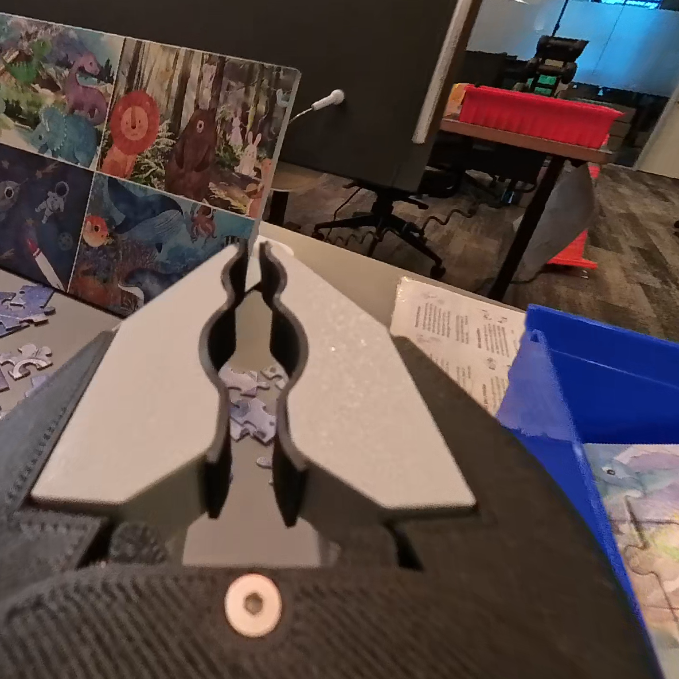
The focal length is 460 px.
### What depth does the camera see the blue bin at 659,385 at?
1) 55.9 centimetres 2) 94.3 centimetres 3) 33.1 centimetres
3

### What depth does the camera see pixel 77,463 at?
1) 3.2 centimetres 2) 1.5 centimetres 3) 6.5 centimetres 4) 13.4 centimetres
3

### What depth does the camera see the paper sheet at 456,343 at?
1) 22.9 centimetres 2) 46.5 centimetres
2

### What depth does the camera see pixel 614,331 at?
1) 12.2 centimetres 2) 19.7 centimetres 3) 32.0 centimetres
3

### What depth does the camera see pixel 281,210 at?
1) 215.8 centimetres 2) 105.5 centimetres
1

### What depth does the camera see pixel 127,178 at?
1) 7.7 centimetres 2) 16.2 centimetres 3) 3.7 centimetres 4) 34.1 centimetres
4

